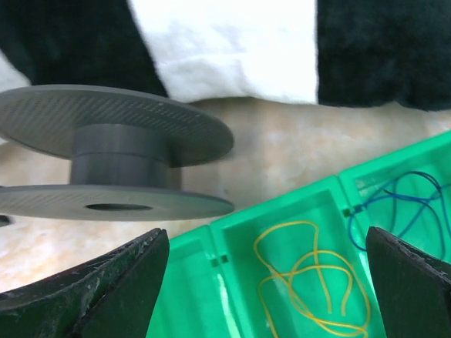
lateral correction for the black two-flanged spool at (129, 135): Left
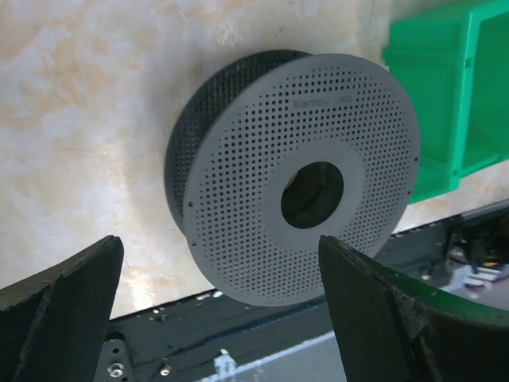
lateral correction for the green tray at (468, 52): Right
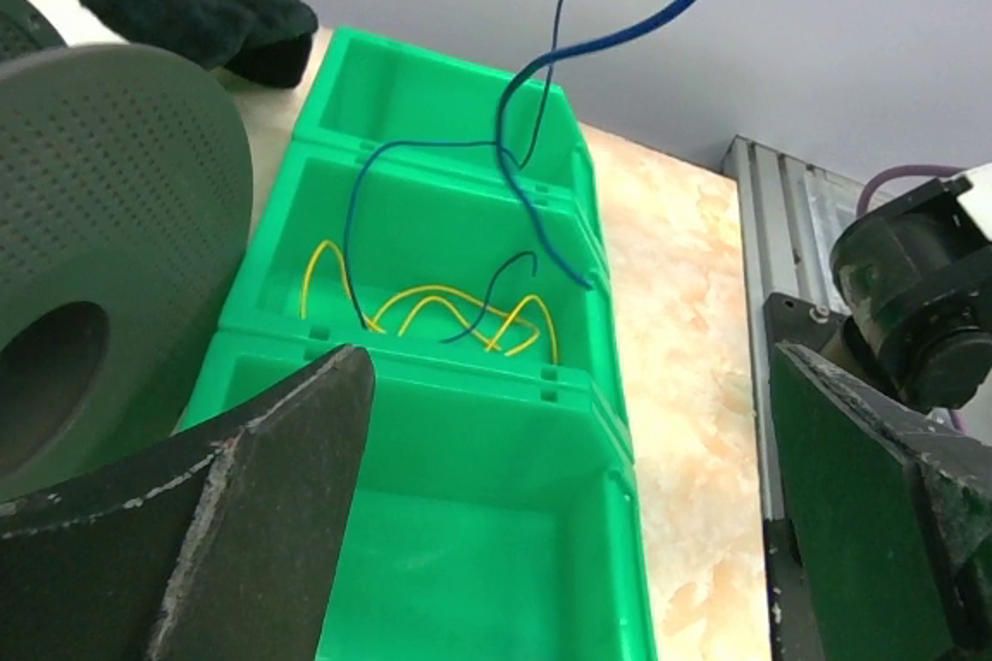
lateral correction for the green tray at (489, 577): Left
